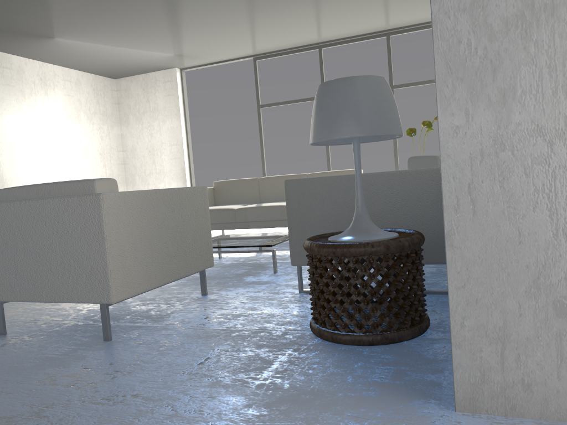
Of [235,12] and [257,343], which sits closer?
[257,343]

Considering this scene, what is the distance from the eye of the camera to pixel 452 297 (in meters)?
1.15

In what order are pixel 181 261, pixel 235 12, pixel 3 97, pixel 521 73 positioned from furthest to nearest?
pixel 3 97
pixel 235 12
pixel 181 261
pixel 521 73

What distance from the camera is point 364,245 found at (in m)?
1.65

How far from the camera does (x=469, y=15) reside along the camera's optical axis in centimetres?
109

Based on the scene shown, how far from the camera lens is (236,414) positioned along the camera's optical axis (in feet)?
4.09

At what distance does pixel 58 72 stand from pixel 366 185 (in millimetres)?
6221

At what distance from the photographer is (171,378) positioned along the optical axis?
1.52m

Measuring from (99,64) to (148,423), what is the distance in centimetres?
689

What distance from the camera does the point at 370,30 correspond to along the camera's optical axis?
6547mm

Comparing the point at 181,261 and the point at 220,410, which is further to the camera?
the point at 181,261

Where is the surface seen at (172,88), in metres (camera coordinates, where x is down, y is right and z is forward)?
(-1.95, -1.75, 7.73)

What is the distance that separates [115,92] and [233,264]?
558cm

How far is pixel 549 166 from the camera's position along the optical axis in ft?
3.46

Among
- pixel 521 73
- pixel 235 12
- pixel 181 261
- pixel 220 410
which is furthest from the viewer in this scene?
pixel 235 12

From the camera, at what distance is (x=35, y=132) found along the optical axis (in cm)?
660

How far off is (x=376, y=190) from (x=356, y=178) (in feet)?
1.58

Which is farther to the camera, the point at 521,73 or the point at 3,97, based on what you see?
the point at 3,97

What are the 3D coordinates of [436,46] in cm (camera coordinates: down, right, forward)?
(-38, 35, 112)

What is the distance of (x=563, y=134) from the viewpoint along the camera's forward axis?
40.9 inches

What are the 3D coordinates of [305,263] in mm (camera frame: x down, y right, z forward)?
(254, 112, 2459)

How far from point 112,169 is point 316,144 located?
22.0 ft

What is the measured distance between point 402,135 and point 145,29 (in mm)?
4852
